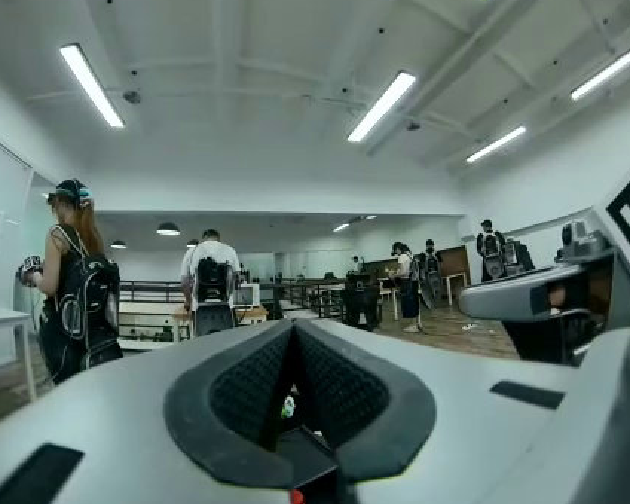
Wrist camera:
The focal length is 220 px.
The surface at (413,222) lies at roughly 5.673 m from the camera.
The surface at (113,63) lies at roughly 1.415 m from the camera.
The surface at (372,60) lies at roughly 2.242 m from the camera.
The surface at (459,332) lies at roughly 3.197 m from the camera.
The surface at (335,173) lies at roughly 3.972 m from the camera.
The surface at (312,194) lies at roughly 3.767 m from the camera.
